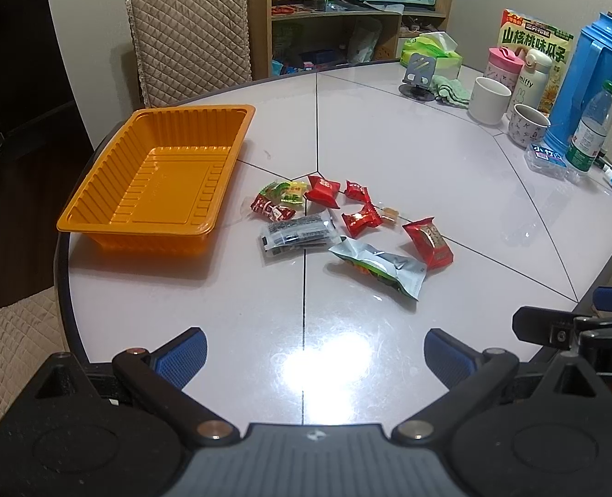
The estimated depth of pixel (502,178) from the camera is 52.1 cm.
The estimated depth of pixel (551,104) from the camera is 66.9 cm.
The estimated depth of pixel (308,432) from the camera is 6.0 cm.
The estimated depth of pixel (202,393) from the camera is 30.1 cm.
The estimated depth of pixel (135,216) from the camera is 43.9 cm.
